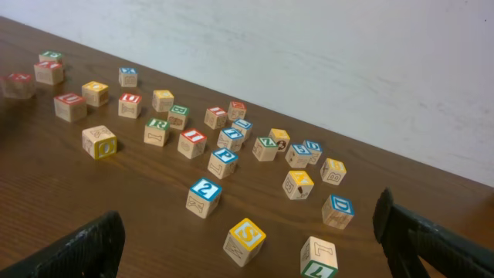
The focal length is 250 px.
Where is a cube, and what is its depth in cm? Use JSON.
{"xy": [98, 137], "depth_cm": 31.7}
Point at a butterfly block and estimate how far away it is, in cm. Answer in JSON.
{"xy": [297, 184], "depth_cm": 35.3}
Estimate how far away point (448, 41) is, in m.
0.485
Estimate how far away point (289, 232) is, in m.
0.316
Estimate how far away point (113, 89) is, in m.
0.486
